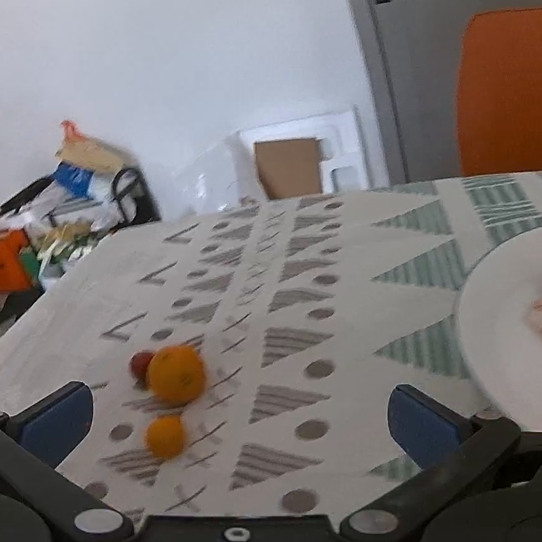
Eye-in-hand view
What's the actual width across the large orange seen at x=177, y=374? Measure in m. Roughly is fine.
0.04 m
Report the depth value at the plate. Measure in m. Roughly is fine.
0.22 m
